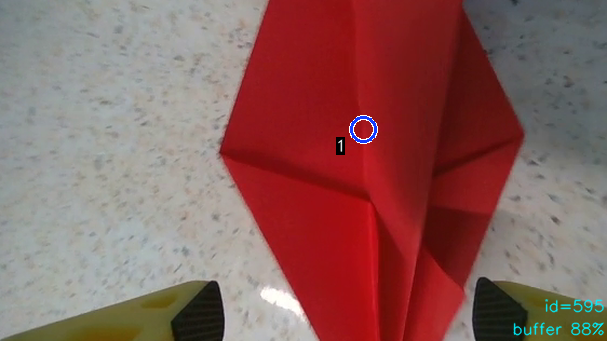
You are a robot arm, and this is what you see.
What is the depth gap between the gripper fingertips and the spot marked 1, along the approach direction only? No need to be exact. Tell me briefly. Looks like 7 cm.
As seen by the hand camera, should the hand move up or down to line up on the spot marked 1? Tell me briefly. Up, as the camera sees it.
